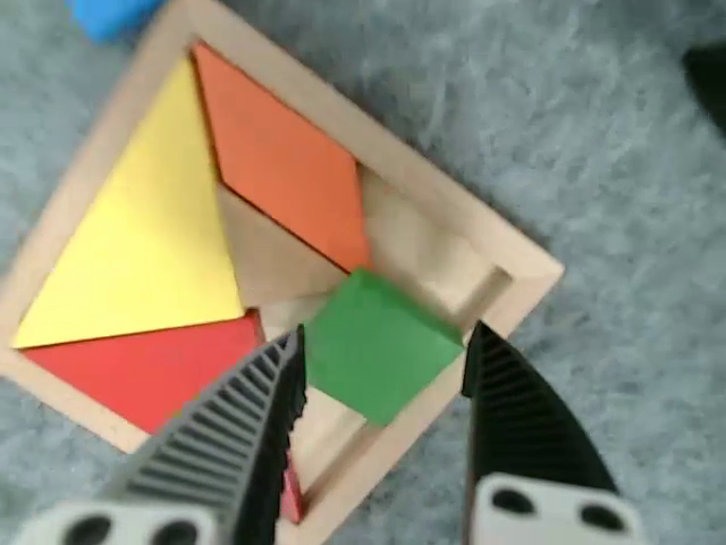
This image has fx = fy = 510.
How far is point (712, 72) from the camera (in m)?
0.120
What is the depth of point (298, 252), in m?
0.136
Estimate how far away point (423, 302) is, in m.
0.144
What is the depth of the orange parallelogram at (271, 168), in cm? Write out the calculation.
Actual size ≈ 2.6 cm
Endpoints: (247, 202), (307, 121)
Size in the image = √((307 − 247)² + (202 − 121)²) = 101 px
Distance = focal length × actual size ÷ size in the image = 510 × 2.6 ÷ 101 = 13.1 cm
